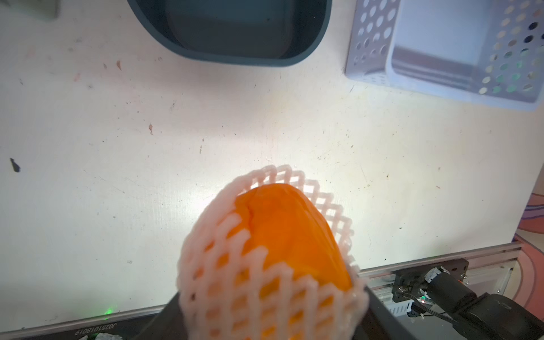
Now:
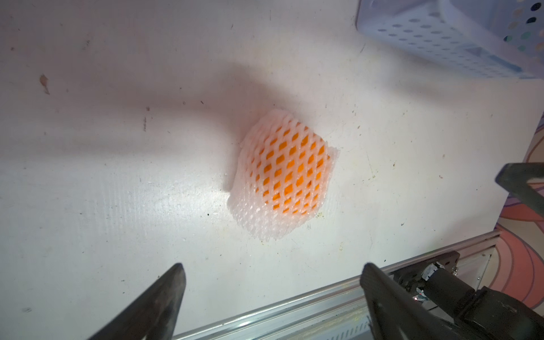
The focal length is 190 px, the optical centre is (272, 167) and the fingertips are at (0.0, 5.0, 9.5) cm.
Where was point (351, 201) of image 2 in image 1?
[349, 205]
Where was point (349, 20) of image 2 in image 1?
[340, 70]
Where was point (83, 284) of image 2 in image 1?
[160, 249]
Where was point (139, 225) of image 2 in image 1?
[194, 213]
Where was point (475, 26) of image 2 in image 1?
[420, 82]
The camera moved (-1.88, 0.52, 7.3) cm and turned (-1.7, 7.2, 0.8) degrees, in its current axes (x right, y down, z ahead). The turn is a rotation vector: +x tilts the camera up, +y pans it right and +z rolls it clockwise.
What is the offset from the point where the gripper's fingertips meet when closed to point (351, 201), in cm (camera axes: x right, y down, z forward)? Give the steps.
In image 1: (349, 205)
Lens distortion: small
Without the rotation = (349, 205) rotated by (1.7, -7.2, -0.8) degrees = (323, 197)
Parallax in x = 323 - 351 = -28 px
Pixels from centre = 323 - 272 = 51 px
Depth = (focal length * move right - pixels from centre * move ahead) / parallax = (190 * (-1.88) - 51 * 7.3) / (-28) = (-357.2 - 372.3) / (-28) = -729.5 / (-28) = 26.1 cm
Right of the camera ≈ 10.8 cm
Down from the camera ≈ 4.3 cm
From the fingertips = (right, down, depth) - fingertips = (10.8, 4.3, 26.1) - (0.0, 5.0, 9.5) = (10.8, -0.7, 16.6) cm
Between the fingers? no
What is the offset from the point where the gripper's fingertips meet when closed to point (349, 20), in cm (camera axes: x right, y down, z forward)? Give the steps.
In image 1: (340, 70)
Lens distortion: small
Without the rotation = (340, 70) rotated by (1.7, -7.2, -0.8) degrees = (314, 66)
Parallax in y = 66 - 20 = 46 px
Pixels from centre = 66 - 167 = -101 px
Depth = (focal length * move down - pixels from centre * move ahead) / parallax = (190 * 0.52 - (-101) * 7.3) / 46 = (98.8 - (-737.3)) / 46 = 836.1 / 46 = 18.2 cm
Right of the camera ≈ 7.3 cm
Down from the camera ≈ -13.2 cm
From the fingertips = (right, down, depth) - fingertips = (7.3, -13.2, 18.2) - (0.0, 5.0, 9.5) = (7.3, -18.2, 8.7) cm
Between the fingers? no
